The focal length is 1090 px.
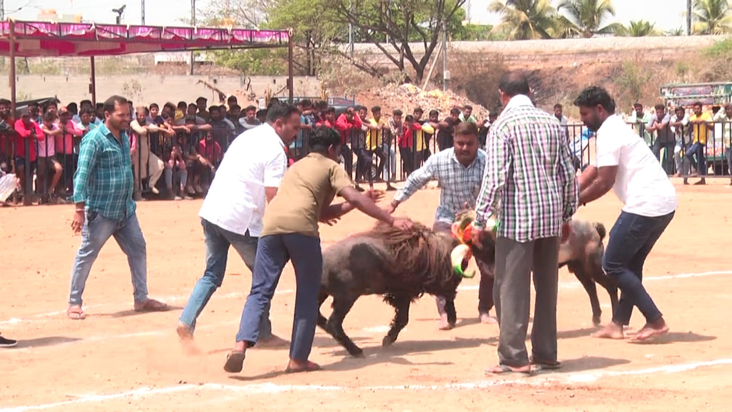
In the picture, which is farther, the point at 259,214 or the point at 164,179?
the point at 164,179

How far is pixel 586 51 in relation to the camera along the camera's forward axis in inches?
2227

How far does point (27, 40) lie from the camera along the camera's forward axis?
2258 cm

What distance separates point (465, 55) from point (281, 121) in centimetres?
4862

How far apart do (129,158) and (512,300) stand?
4526mm

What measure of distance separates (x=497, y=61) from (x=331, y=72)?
32.1 feet

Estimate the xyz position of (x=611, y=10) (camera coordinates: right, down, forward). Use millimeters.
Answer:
(16825, -13448, 75062)

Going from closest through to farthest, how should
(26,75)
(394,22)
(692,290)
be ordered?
(692,290), (26,75), (394,22)

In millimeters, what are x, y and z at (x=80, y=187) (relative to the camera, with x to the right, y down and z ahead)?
(-2536, -160, 9727)

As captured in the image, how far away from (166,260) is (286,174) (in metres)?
6.07

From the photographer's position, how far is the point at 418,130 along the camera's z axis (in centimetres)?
2394

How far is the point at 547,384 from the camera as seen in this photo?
7.04 meters

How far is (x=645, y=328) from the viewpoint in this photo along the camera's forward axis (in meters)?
8.46

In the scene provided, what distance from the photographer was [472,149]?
29.9 feet

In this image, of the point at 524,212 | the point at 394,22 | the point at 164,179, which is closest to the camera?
the point at 524,212

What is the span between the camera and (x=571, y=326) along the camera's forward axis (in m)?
9.35

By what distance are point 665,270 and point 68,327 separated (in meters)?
6.50

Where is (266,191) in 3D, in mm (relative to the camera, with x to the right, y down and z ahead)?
(-738, -104, 8086)

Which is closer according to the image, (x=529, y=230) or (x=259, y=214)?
(x=529, y=230)

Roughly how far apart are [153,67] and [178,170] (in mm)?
40160

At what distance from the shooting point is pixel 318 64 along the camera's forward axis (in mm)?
51812

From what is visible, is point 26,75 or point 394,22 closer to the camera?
point 26,75

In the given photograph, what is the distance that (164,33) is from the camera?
2189 centimetres
